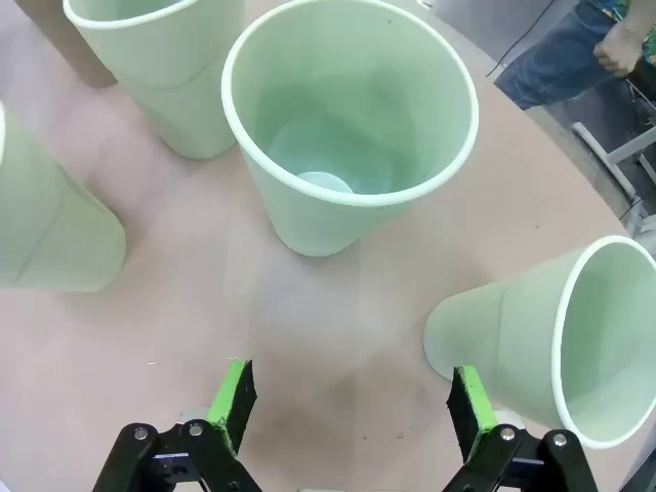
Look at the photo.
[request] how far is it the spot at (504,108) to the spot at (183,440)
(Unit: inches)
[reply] About 14.2 inches.
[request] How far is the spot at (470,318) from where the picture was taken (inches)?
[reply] About 7.2 inches.
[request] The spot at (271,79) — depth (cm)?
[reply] About 14.2 centimeters.
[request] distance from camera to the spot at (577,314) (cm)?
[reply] About 17.5 centimeters.
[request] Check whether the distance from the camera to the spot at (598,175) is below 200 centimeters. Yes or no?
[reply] Yes.
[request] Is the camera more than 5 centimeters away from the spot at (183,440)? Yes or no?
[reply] Yes.
